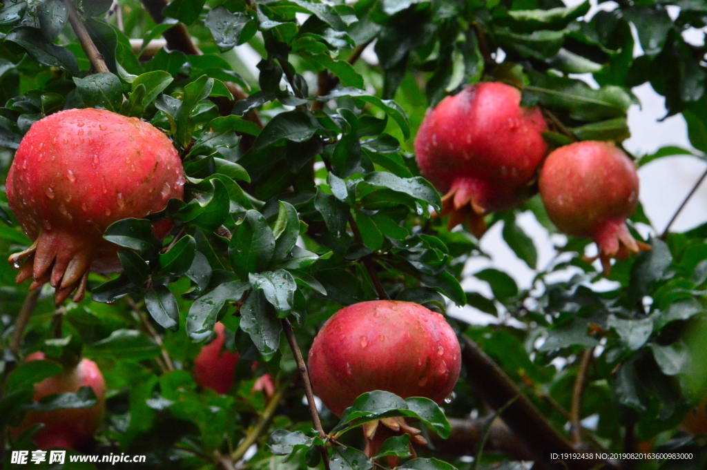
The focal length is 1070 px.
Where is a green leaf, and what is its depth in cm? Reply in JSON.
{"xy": [392, 408], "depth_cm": 56.8}
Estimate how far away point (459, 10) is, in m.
0.861
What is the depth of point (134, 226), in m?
0.555
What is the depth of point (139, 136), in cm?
56.9
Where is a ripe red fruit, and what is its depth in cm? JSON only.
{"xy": [86, 192], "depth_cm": 55.1}
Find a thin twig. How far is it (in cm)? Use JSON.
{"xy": [306, 384], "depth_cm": 58.5}
